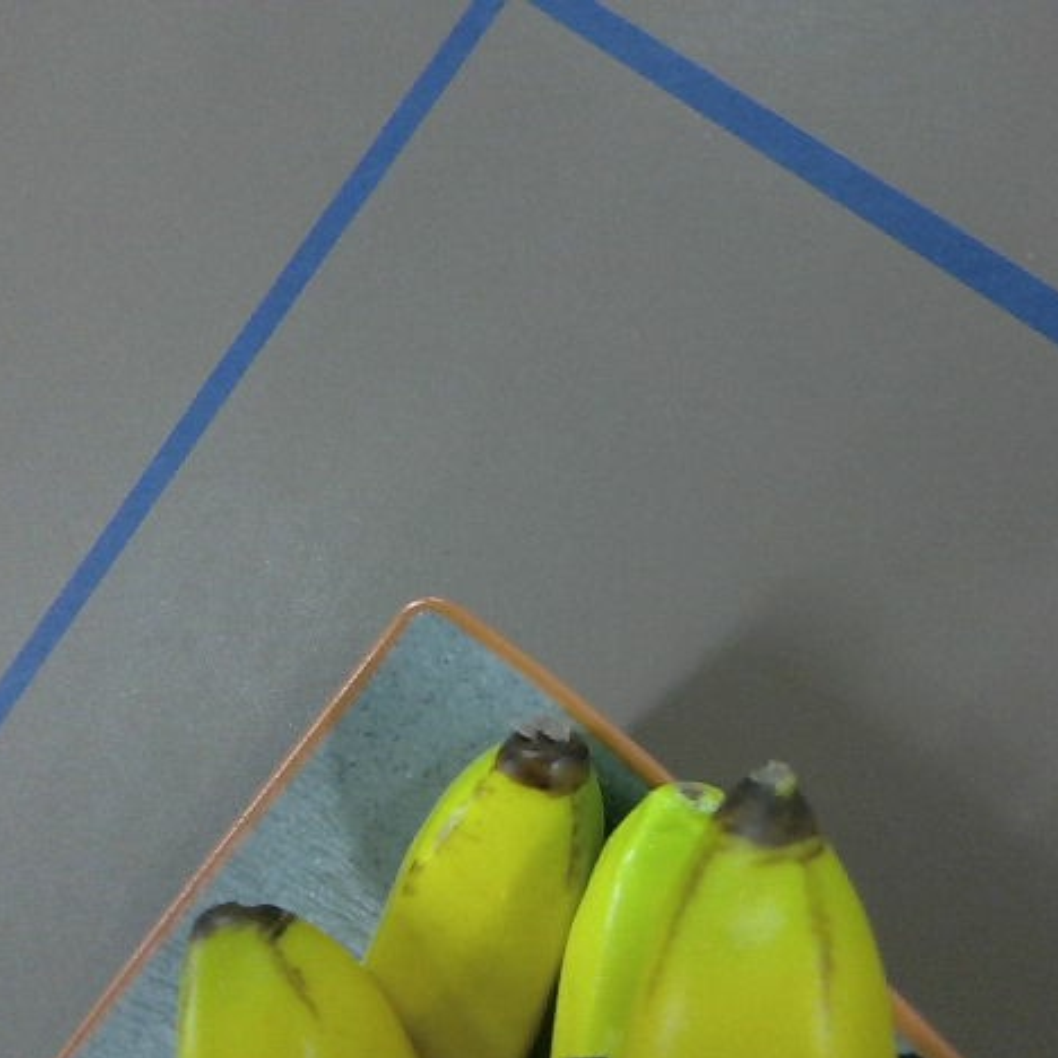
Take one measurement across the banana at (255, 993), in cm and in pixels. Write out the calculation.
Actual size: about 3.3 cm
Edge pixels: (179, 993), (383, 993)
Size in the image = 383 - 179 = 204 px
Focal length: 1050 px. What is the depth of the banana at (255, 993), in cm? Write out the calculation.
Depth = focal length * actual size / size in the image = 1050 * 3.3 / 204 = 17.0 cm
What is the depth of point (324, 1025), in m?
0.17
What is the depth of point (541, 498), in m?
0.28
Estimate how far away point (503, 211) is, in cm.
29.7
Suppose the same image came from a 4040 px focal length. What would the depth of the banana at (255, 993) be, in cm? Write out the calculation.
Depth = focal length * actual size / size in the image = 4040 * 3.3 / 204 = 65.4 cm
